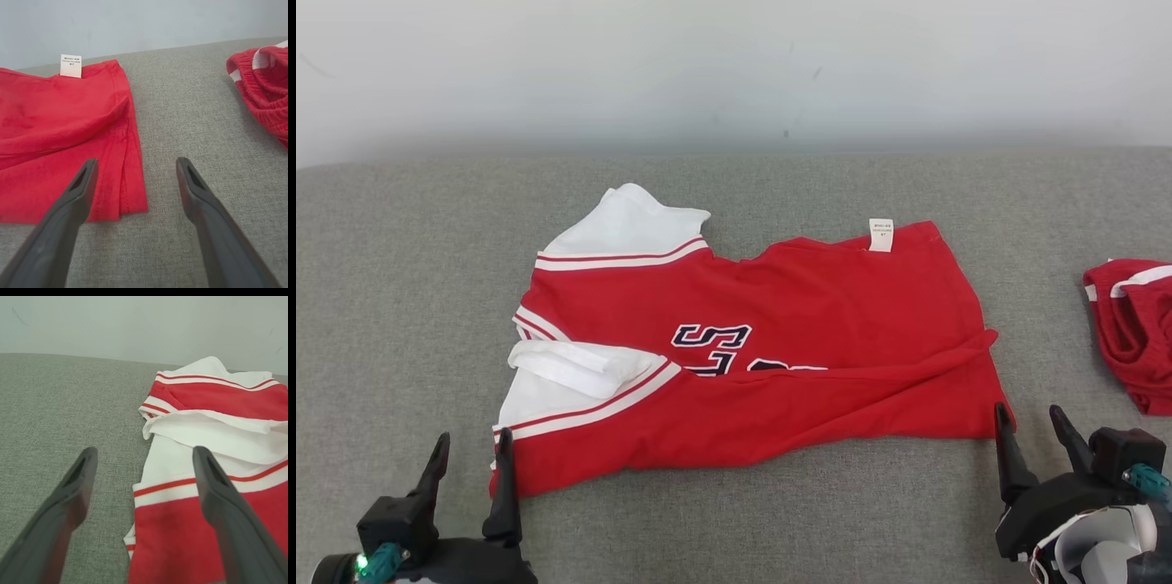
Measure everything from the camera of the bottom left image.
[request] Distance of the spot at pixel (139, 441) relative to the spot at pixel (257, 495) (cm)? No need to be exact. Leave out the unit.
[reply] 10
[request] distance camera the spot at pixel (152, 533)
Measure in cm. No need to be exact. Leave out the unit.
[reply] 13
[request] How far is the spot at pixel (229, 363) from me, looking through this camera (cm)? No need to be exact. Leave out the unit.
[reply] 55
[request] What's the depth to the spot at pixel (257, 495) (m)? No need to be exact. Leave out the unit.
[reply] 0.15
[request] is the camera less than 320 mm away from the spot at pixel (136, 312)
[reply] Nope
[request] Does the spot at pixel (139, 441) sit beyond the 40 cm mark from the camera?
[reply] Nope
